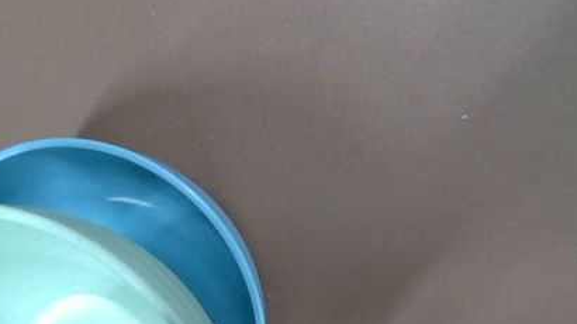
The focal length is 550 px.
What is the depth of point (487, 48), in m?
0.200
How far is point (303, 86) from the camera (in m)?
0.213
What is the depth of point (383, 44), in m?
0.206
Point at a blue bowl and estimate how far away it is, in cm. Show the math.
Location: (201, 247)
Endpoints: (5, 150), (265, 321)
Apparent span = sqrt((265 - 5)^2 + (321 - 150)^2) = 311 px
Physical span: about 11.7 cm
Depth = focal length * physical span / apparent span = 550 * 11.7 / 311 = 20.7 cm
